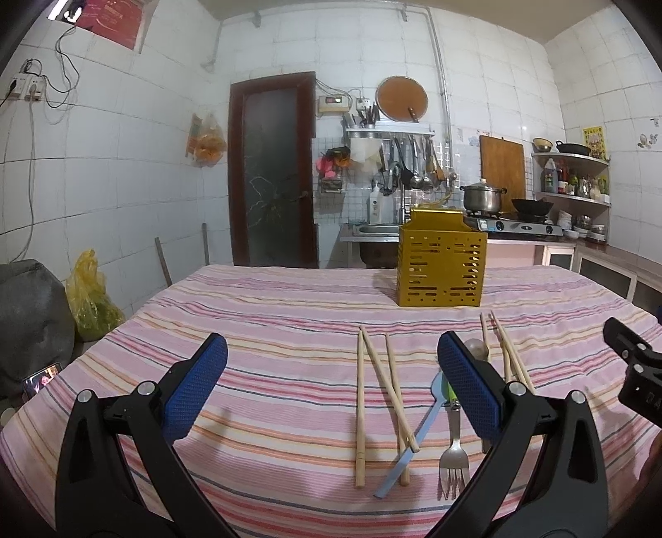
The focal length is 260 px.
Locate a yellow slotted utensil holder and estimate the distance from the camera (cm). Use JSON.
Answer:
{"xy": [441, 265], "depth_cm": 39.7}

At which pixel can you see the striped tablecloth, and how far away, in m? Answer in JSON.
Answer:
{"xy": [269, 332], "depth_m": 0.338}

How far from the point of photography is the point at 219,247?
185.4cm

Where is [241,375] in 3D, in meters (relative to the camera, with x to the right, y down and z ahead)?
(-0.096, 0.120, 0.245)

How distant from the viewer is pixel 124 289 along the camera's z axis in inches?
38.61

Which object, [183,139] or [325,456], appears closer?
[325,456]

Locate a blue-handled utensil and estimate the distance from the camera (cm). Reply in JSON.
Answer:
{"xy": [424, 424], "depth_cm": 17.2}

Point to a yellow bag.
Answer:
(89, 298)

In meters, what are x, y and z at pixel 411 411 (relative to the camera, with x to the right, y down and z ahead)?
(0.072, 0.132, 0.193)

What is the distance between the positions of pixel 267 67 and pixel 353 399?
211.2cm

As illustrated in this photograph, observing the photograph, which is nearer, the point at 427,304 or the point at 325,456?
the point at 325,456

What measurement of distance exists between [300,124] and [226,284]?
147.6 cm

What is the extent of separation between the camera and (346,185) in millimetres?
1665

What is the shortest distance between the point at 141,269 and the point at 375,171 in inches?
60.55

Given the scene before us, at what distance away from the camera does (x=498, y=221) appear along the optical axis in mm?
1173

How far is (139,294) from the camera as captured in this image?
109.4 centimetres

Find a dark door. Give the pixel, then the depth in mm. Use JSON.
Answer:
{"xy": [273, 173], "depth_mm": 1707}

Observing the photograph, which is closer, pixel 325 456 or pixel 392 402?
pixel 325 456

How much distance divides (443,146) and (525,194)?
79.9 centimetres

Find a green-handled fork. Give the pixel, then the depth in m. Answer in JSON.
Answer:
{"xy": [454, 451], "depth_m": 0.140}

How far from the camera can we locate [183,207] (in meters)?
1.530

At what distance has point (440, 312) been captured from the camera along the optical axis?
0.379 m

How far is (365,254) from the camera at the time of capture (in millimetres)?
1302
